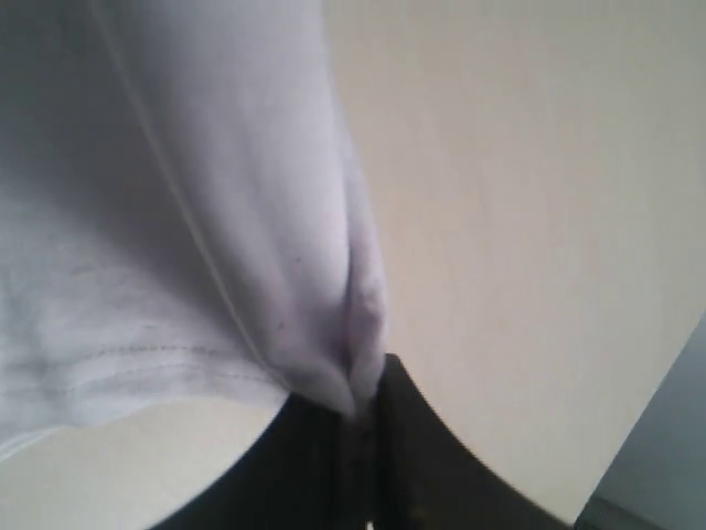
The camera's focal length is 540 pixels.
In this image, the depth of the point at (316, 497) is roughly 6.8 centimeters.
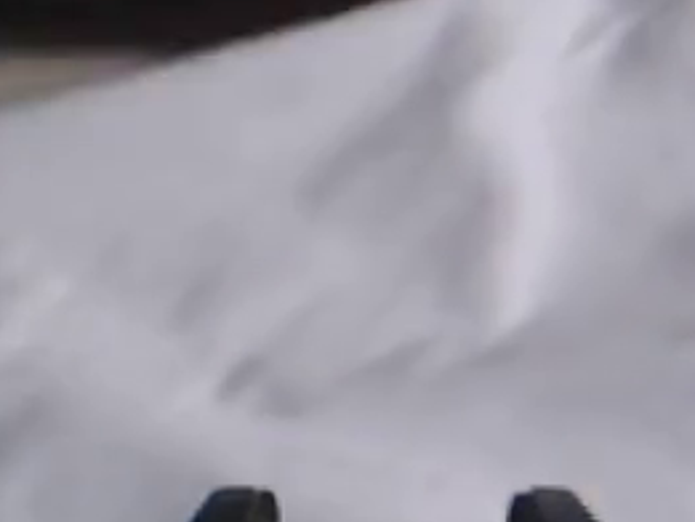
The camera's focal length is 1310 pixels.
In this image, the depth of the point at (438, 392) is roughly 27.0 centimeters.
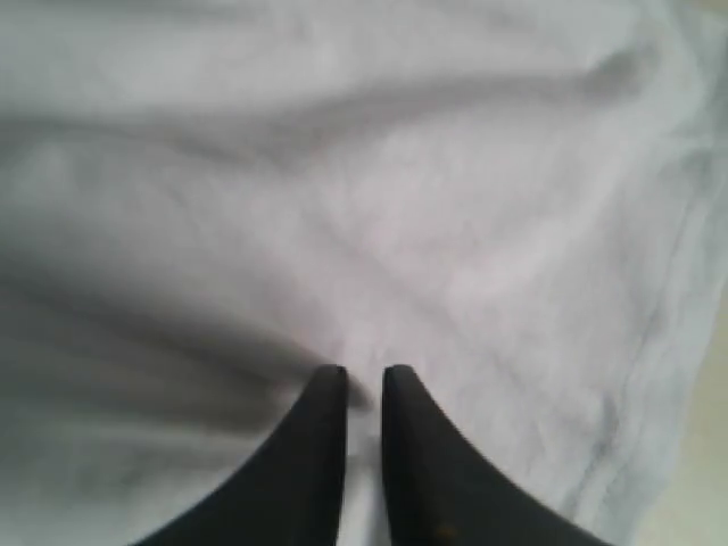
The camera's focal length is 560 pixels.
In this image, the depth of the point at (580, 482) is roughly 16.2 centimeters.
